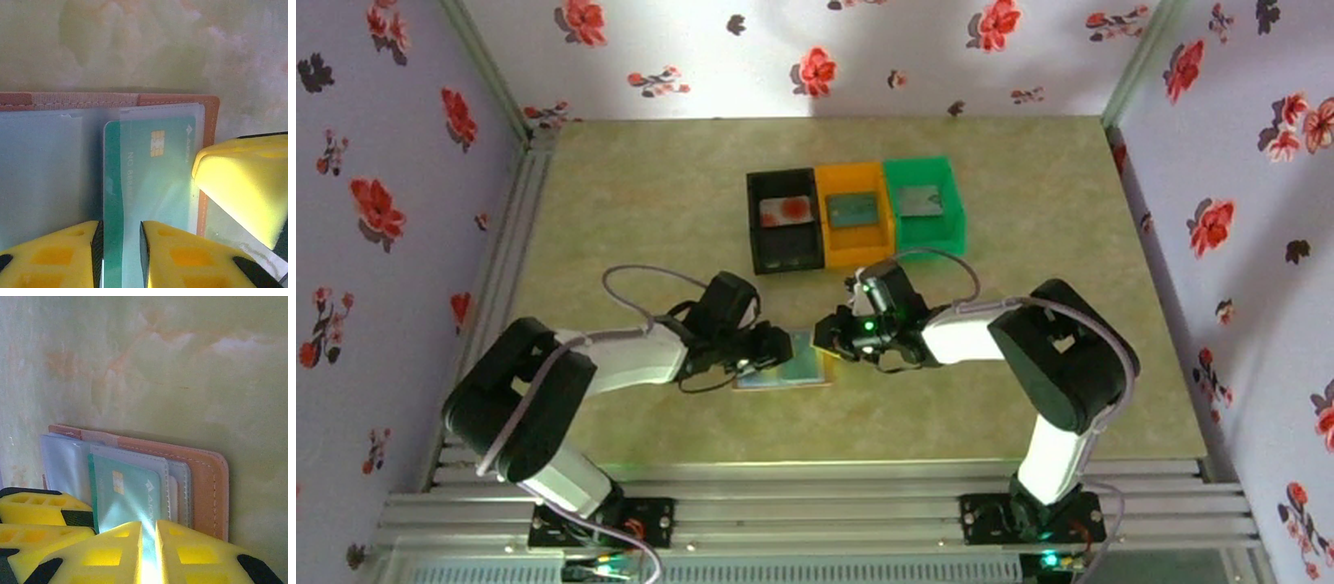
How big is the gap between the gripper tips and the teal credit card located at column 158, row 163 in millimeters?
28 mm away.
